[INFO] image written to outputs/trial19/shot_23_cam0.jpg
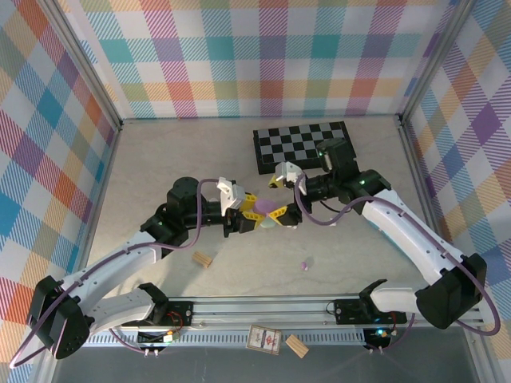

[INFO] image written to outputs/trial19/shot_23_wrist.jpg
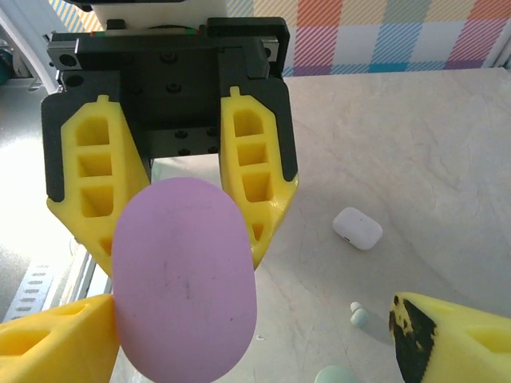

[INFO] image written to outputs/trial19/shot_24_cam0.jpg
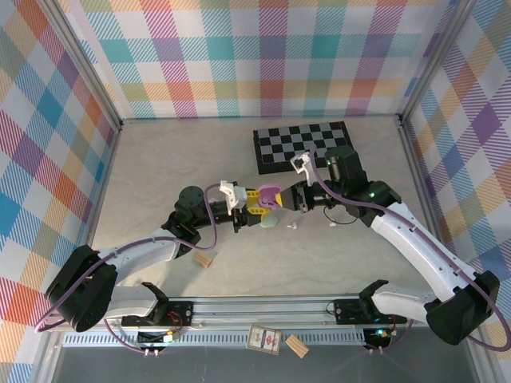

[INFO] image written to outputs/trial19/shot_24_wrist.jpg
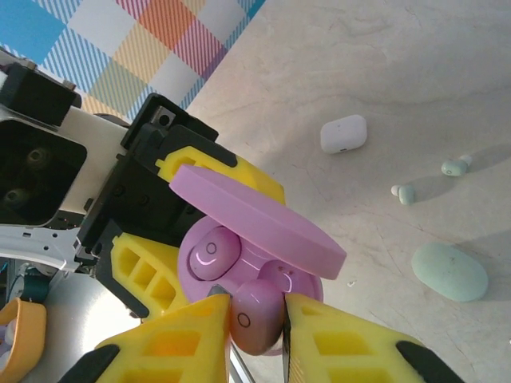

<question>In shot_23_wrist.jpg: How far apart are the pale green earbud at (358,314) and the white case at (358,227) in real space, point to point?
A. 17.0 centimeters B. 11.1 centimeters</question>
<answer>B. 11.1 centimeters</answer>
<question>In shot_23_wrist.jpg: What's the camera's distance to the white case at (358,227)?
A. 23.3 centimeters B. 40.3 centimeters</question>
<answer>B. 40.3 centimeters</answer>
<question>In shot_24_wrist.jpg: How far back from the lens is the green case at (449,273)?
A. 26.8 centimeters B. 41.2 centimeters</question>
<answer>A. 26.8 centimeters</answer>
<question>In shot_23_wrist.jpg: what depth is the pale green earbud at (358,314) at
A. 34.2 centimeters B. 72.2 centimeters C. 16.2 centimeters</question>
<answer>A. 34.2 centimeters</answer>
